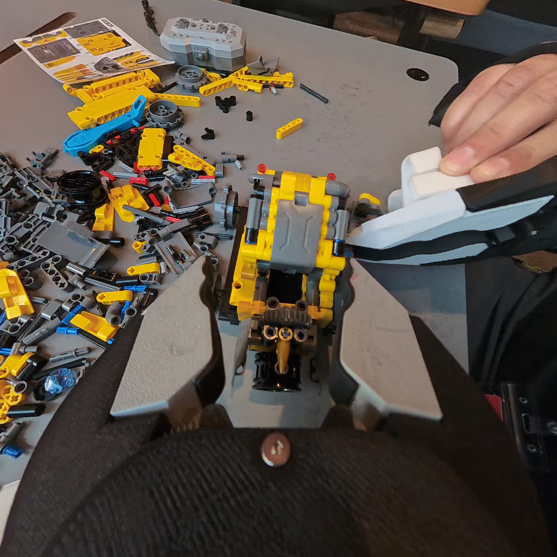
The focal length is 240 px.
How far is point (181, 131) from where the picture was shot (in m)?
0.280

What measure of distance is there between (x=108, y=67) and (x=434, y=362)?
1.514 ft

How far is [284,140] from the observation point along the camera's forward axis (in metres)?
0.288

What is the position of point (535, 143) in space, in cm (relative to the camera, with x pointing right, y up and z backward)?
(12.9, 6.8, -12.1)

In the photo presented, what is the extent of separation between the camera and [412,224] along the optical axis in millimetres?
135

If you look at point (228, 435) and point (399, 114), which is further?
point (399, 114)

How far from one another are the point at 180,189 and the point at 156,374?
0.710 ft

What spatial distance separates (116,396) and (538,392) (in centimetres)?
34.7

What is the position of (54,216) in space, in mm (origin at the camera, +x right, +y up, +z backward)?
(-186, 52, -203)

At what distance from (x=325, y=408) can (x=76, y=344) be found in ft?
0.611

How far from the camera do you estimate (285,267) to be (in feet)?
0.436

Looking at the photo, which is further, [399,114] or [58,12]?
[58,12]

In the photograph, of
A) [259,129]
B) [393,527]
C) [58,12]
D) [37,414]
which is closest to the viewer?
[393,527]

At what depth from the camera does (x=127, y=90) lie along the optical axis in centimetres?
27.5

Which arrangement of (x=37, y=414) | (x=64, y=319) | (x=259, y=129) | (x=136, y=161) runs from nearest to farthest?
(x=37, y=414), (x=64, y=319), (x=136, y=161), (x=259, y=129)

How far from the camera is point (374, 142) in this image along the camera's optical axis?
0.983 feet

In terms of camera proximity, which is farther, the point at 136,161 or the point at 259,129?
the point at 259,129

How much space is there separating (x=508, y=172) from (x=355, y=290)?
106 mm

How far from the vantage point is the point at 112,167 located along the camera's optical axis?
25.0cm

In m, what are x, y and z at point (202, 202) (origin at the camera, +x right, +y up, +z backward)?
(-0.074, 0.074, -0.236)

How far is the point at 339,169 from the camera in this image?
0.903 feet

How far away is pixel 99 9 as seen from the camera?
0.380 meters
